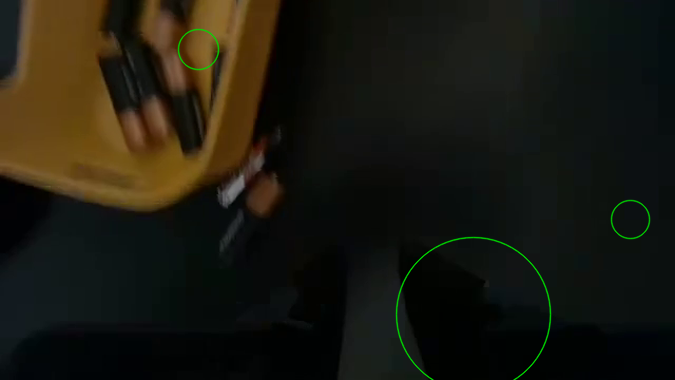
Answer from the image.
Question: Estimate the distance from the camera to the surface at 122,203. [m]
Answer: 0.123

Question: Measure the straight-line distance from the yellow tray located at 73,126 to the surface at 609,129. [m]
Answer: 0.250

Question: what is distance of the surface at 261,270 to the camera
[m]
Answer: 0.178

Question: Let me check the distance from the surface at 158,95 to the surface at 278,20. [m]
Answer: 0.069

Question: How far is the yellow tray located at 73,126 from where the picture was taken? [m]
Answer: 0.160

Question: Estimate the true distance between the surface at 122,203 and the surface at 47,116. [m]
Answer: 0.071

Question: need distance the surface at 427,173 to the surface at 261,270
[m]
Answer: 0.098

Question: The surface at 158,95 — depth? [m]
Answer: 0.164

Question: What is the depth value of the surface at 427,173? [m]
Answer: 0.166

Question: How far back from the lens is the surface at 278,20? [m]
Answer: 0.169

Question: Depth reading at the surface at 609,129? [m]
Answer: 0.156

